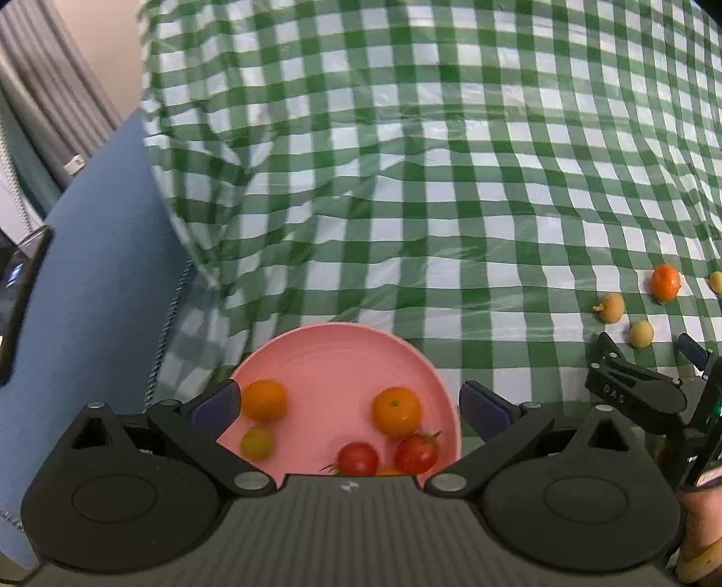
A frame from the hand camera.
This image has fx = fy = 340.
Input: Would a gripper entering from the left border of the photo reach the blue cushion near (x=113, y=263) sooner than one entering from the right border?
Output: yes
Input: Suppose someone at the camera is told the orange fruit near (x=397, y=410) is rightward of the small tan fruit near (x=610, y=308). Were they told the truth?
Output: no
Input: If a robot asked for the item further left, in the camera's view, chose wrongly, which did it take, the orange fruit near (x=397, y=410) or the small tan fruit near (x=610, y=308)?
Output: the small tan fruit
